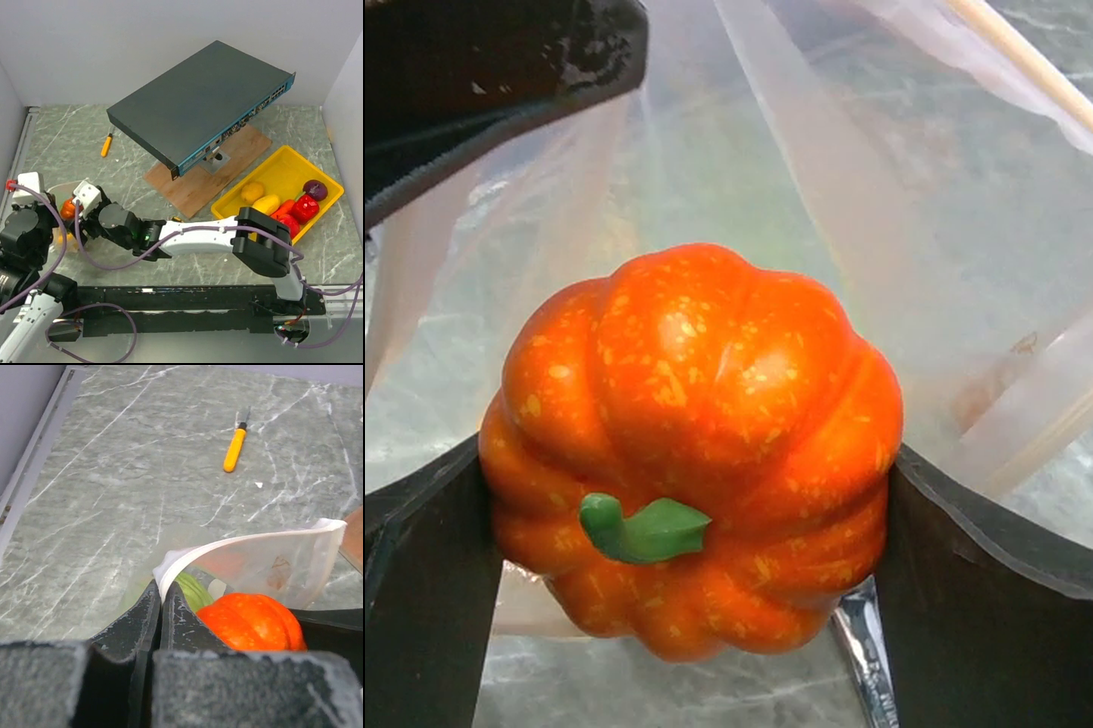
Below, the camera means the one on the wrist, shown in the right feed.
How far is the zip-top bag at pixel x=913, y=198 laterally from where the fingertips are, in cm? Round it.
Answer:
right by 13
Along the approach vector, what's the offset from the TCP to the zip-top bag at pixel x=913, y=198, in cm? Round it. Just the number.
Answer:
28
